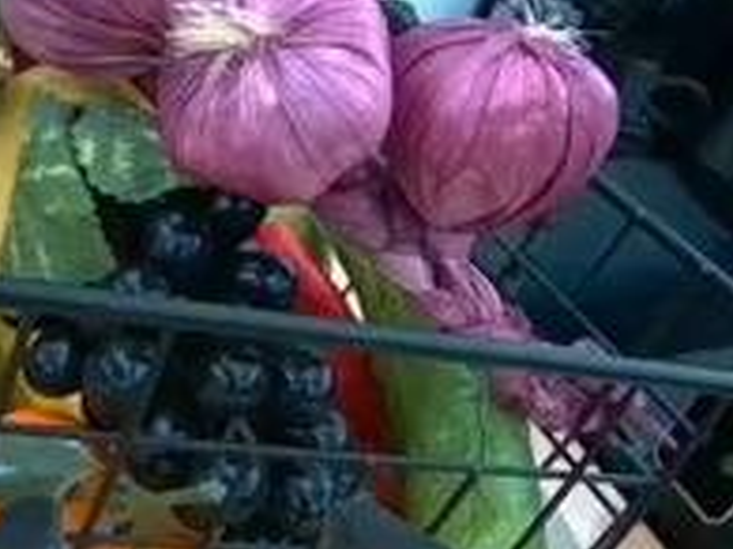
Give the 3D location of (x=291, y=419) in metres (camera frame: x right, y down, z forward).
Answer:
(-0.019, 0.034, 0.290)

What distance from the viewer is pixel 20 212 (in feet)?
1.003

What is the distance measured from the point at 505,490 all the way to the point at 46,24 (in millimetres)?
163

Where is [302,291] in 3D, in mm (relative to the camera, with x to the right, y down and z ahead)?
(-18, 5, 329)

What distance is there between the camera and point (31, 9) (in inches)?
11.73

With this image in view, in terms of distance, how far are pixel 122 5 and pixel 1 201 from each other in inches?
2.77

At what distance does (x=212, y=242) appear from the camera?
0.992ft

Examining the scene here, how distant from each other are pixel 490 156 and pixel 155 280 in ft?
0.284

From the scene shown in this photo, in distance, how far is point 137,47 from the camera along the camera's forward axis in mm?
299

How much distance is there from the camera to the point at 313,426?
292 mm

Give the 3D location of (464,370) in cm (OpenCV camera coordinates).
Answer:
(2.2, 2.4, 31.1)

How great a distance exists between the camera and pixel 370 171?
28.6 centimetres

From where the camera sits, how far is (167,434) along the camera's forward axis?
277 millimetres

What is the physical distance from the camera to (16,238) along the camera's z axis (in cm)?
30.7

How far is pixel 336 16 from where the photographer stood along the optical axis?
10.03 inches
